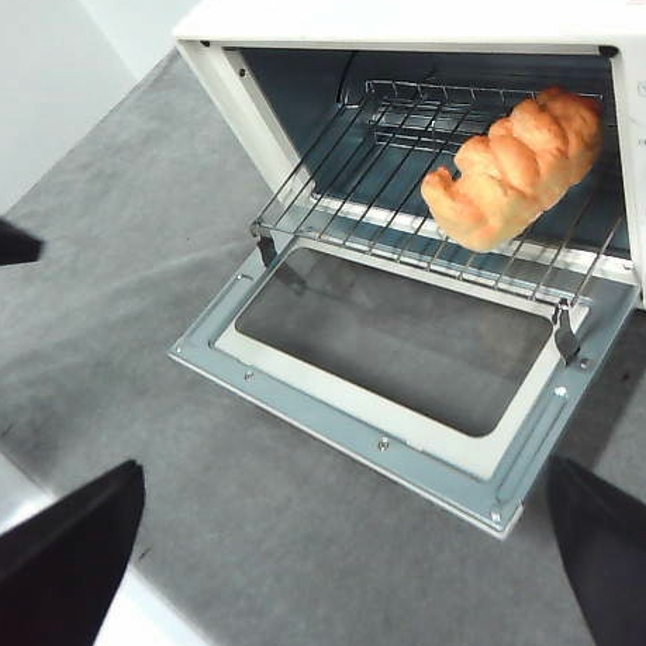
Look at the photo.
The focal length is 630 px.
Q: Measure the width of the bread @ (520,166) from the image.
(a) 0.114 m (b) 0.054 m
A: b
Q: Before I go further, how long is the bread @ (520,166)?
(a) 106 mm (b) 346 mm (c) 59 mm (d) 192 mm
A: a
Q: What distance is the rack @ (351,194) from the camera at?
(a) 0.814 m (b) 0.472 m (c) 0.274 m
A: b
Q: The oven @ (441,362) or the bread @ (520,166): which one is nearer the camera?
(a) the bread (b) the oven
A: a
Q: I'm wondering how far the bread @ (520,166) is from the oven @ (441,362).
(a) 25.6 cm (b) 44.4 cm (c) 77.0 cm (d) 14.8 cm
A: d
